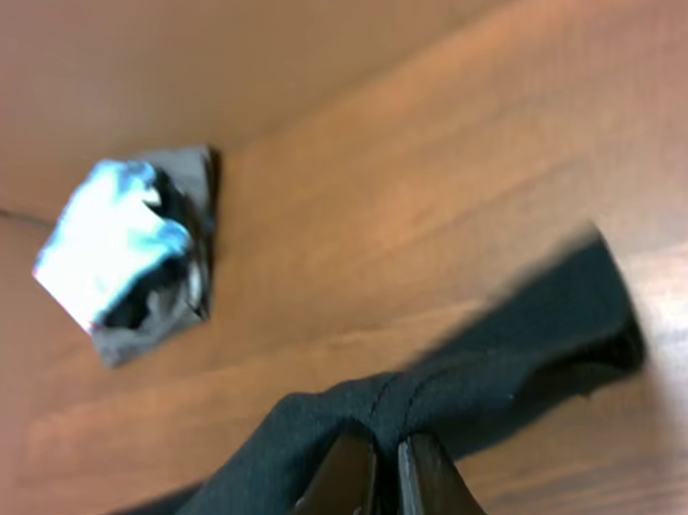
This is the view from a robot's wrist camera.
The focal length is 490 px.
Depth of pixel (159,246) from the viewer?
700 mm.
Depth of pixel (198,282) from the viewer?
737 mm.
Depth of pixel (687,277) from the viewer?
380 mm.
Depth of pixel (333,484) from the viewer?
63 mm.
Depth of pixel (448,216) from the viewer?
545 mm.
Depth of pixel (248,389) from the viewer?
641 mm.
